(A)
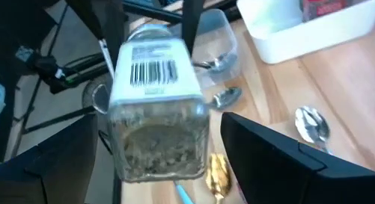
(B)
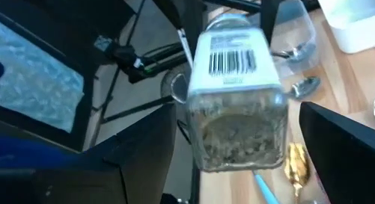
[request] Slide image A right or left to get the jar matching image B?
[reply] right
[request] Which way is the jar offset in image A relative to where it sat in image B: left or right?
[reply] left
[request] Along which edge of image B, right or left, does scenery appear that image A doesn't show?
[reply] left
